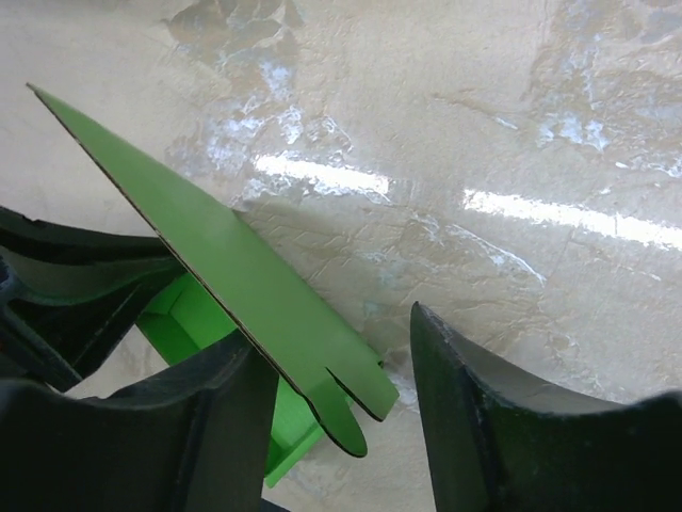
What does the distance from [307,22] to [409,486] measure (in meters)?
0.256

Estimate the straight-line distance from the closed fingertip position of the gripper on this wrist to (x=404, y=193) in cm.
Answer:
8.9

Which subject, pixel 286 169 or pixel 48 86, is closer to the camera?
pixel 286 169

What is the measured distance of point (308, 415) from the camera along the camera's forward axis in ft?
0.749

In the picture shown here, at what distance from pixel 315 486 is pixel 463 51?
0.788 ft

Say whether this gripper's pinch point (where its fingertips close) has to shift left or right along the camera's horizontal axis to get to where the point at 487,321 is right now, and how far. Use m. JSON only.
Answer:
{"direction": "right", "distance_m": 0.067}

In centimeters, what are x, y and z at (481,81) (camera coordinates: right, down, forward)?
(6.4, -8.8, 20.3)

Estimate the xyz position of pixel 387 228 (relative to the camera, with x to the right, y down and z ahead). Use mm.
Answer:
(20, -17, 217)

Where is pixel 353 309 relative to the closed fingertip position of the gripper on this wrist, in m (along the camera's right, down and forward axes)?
(0.003, 0.007, 0.073)

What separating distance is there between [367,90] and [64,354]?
0.632 feet

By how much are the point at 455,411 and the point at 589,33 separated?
0.625 feet

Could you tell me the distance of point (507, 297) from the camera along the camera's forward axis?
197 mm

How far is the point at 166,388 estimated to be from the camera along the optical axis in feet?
0.243

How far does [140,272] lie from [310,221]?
0.089 m

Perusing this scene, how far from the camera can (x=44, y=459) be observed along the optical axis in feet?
0.123

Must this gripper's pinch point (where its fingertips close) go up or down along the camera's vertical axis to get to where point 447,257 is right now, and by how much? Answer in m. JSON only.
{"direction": "up", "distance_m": 0.020}

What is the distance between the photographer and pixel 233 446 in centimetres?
8.3

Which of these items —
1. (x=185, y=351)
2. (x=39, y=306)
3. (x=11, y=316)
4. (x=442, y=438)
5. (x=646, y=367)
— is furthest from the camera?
(x=185, y=351)

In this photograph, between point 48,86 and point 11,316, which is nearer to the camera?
point 11,316

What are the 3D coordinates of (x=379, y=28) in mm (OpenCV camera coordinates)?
(16, -124, 221)

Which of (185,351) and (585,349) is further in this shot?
(185,351)

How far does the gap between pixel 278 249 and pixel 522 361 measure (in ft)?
0.456

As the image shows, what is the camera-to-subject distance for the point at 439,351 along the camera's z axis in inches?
3.87

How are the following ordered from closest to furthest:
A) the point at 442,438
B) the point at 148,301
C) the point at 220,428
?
the point at 220,428, the point at 442,438, the point at 148,301

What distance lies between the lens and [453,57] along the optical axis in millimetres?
208

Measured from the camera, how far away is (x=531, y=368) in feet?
0.633

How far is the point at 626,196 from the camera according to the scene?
0.181 m
